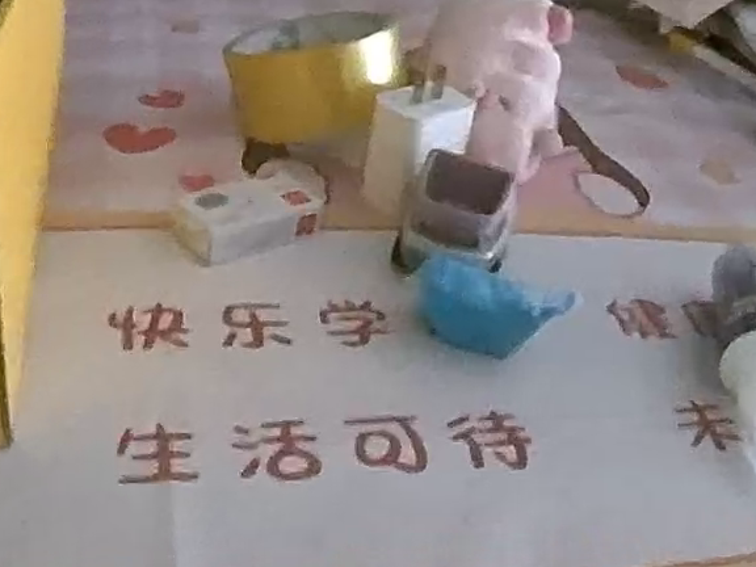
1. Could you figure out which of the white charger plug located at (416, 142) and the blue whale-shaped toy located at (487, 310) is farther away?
The white charger plug, it's more distant.
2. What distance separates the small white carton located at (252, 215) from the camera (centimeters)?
Roughly 38.1 centimeters.
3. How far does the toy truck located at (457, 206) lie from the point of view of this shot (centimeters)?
Depth: 35.9 centimeters.
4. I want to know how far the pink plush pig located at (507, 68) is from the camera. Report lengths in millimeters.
It's 431 millimeters away.
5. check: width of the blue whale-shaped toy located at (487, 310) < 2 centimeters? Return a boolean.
False
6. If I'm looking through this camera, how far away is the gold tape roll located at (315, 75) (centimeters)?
I'd say 41.6 centimeters.
